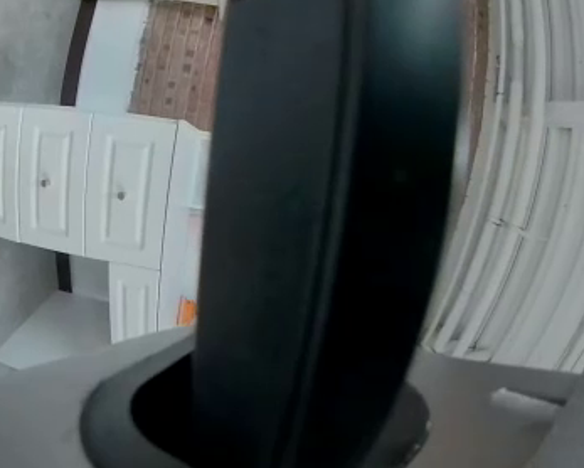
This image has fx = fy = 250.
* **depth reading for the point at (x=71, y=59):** 30.0 inches.
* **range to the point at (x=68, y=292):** 44.5 inches.
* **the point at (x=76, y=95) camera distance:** 32.9 inches.
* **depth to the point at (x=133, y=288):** 24.4 inches.
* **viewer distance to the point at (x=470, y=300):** 64.8 inches.
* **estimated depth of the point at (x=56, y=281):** 42.9 inches.
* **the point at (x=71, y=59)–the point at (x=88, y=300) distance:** 50.3 inches.
